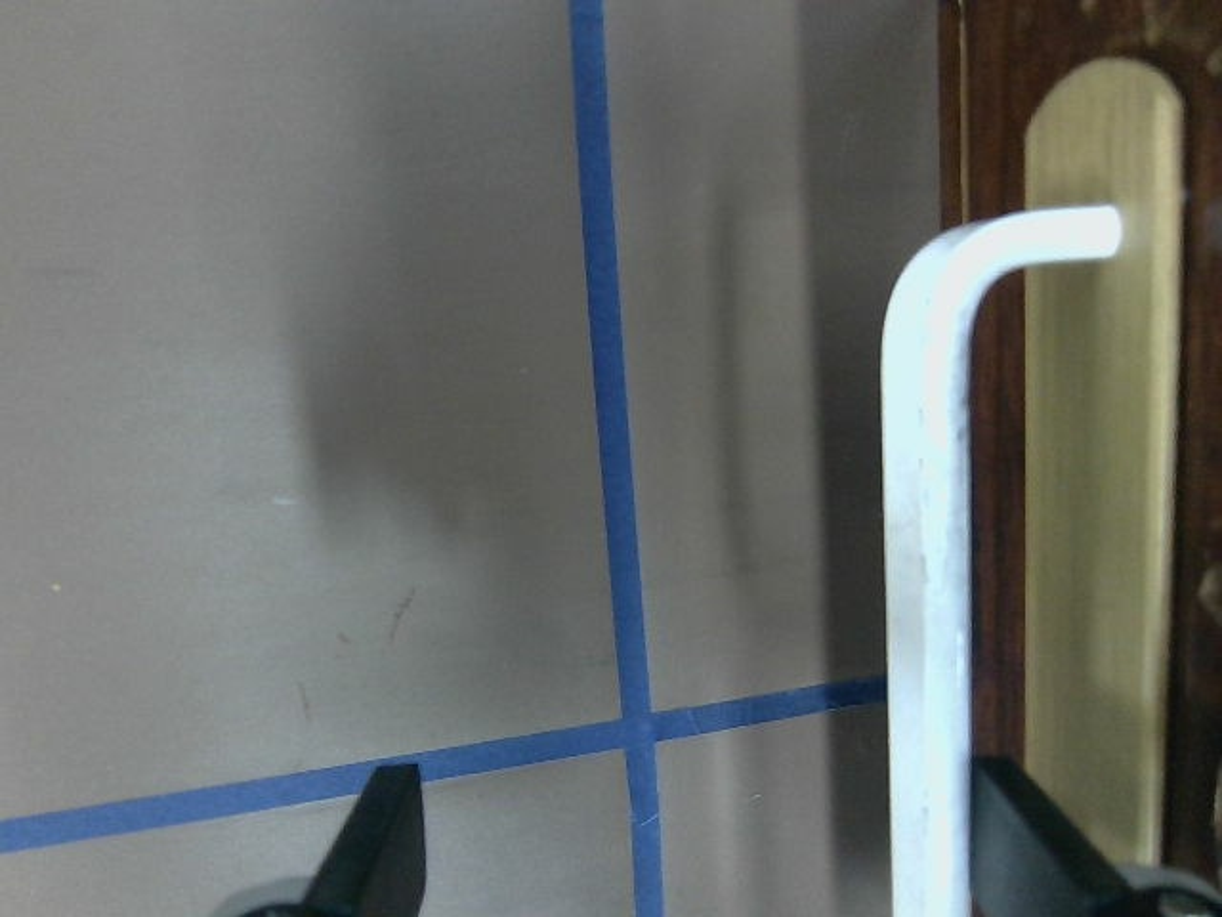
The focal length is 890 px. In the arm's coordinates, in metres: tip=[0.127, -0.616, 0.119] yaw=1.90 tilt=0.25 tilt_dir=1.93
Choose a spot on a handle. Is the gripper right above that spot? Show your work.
Handle: at (927, 575)
Going straight down, the gripper lands at: (561, 603)
Error right in the picture ≈ 0.035 m
Error up in the picture ≈ 0.040 m
Picture right, in the arm's axes = (cos(yaw), sin(yaw)) = (cos(1.90), sin(1.90)) = (-0.323, 0.946)
Picture up, in the arm's axes = (-sin(yaw), cos(yaw)) = (-0.946, -0.323)
Move = error right × picture right + error up × picture up = 0.035 × (-0.323, 0.946) + 0.040 × (-0.946, -0.323) = (-0.049, 0.020) m
New position = tip + move = (0.127, -0.616) + (-0.049, 0.020) = (0.078, -0.596) m
Distance to move = √((-0.049)² + 0.020²) = 0.053 m
Lined up (within 0.02 m)? 0.053 ≥ 0.02, so no
